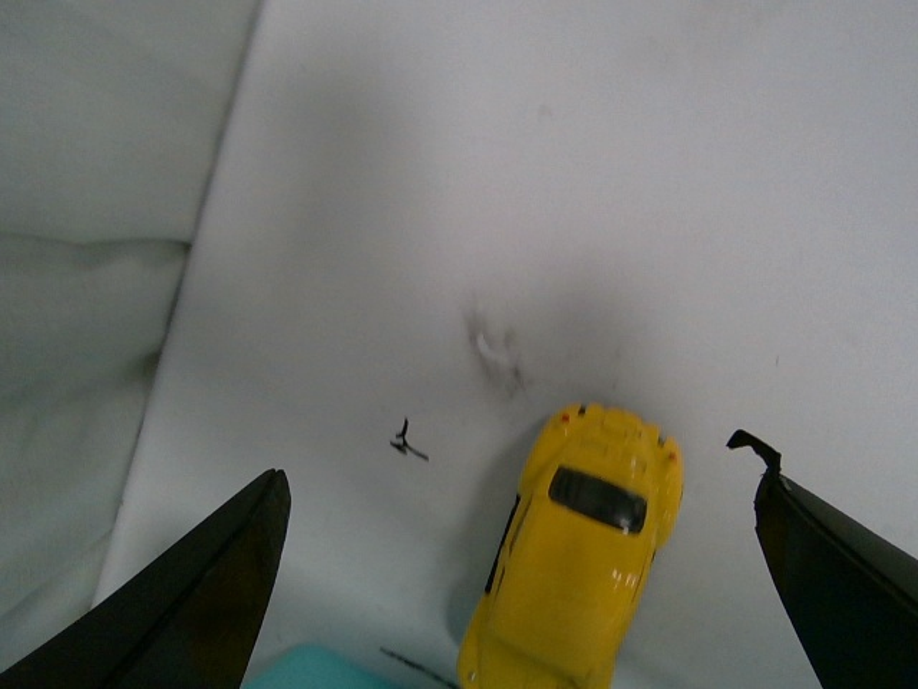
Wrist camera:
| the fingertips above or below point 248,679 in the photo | above |
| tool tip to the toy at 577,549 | 0.06 metres |
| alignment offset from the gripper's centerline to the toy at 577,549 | right by 0.02 metres, down by 0.05 metres |
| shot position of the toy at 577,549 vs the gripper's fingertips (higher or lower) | lower |
